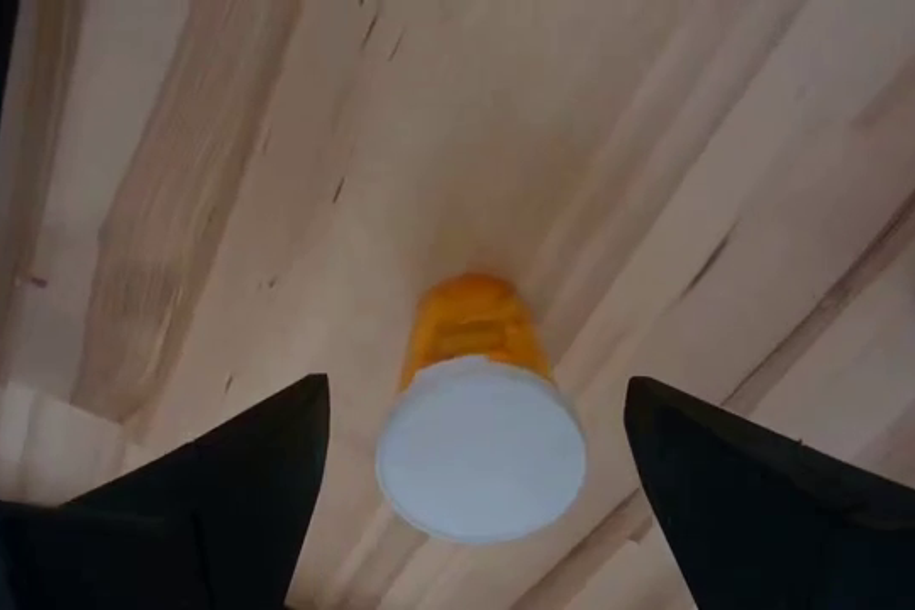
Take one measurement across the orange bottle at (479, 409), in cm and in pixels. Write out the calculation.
Real size: about 3.8 cm
Edge pixels: (376, 455), (550, 379)
Apparent size = sqrt((550 - 376)^2 + (455 - 379)^2) = 190 px
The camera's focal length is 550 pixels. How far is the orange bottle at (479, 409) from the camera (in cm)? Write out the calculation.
Depth = focal length * real size / apparent size = 550 * 3.8 / 190 = 11.0 cm
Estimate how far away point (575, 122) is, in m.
0.15
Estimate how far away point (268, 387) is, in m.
0.19
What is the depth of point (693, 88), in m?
0.14
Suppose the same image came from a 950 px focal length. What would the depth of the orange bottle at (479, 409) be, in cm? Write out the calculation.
Depth = focal length * real size / apparent size = 950 * 3.8 / 190 = 19.0 cm
